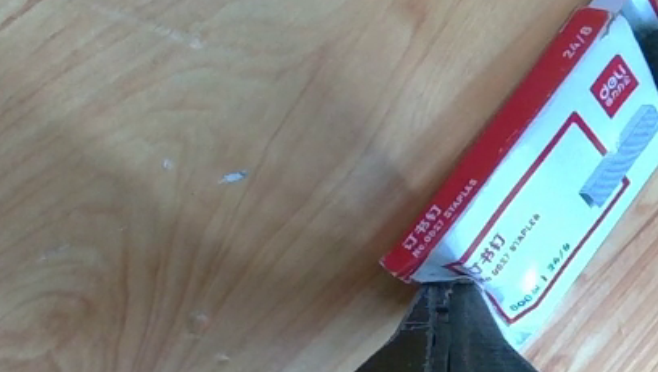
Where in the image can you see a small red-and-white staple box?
(565, 165)

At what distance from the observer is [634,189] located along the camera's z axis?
0.491ft

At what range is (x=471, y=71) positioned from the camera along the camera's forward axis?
136mm

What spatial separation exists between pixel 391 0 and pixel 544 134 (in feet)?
0.135

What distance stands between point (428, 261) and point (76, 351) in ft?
0.210

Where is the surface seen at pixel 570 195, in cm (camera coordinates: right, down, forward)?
(5.2, 0.2, 14.3)

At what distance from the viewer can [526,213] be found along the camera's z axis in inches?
5.53

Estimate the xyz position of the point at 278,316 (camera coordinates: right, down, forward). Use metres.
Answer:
(-0.009, 0.025, 0.136)

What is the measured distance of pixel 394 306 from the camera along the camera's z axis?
0.148m

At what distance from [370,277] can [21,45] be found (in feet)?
0.240

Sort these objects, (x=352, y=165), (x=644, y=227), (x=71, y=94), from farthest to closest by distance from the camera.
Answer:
1. (x=644, y=227)
2. (x=352, y=165)
3. (x=71, y=94)

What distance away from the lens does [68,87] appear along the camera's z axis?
0.109m

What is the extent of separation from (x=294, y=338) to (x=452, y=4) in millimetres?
71

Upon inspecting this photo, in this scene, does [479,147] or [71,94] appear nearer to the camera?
[71,94]

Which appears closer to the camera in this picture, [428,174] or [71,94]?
[71,94]

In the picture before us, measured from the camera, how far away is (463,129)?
14.0 centimetres

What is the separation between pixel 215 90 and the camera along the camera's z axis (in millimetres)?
118

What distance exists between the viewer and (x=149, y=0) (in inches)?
4.30
